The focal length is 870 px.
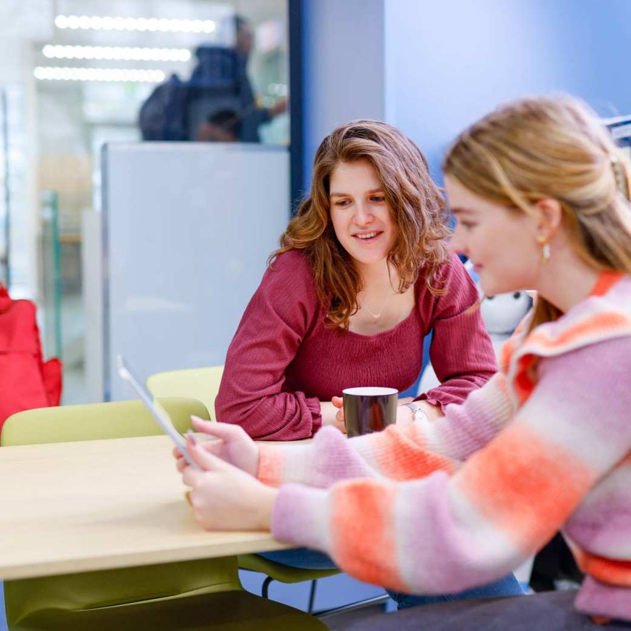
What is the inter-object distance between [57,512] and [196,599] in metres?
0.45

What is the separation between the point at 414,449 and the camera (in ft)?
4.25

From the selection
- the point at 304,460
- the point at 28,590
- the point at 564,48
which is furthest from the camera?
the point at 564,48

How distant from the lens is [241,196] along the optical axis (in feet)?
12.3

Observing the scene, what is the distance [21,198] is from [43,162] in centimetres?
17

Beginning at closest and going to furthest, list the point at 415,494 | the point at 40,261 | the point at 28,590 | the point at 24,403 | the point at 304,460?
the point at 415,494 < the point at 304,460 < the point at 28,590 < the point at 24,403 < the point at 40,261

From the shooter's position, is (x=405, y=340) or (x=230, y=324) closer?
(x=405, y=340)

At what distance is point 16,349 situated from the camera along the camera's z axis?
103 inches

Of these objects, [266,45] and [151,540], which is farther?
[266,45]

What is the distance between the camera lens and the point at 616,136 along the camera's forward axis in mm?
2568

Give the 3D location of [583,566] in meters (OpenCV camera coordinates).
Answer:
(0.32, 0.30, 1.05)

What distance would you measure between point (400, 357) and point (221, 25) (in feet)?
8.12

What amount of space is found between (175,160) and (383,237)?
204cm

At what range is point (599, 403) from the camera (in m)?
0.95

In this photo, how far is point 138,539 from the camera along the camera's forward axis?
3.72 feet

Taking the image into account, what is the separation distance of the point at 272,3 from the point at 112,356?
5.61 ft

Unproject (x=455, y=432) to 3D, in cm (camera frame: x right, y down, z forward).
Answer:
(21, 18, 131)

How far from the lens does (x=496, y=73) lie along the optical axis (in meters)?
3.00

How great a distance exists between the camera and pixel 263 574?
270cm

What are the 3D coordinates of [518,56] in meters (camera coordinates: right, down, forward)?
(0.70, -0.90, 3.01)

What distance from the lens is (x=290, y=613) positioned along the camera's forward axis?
5.04 ft

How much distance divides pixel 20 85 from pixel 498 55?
196cm

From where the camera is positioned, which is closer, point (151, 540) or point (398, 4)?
point (151, 540)
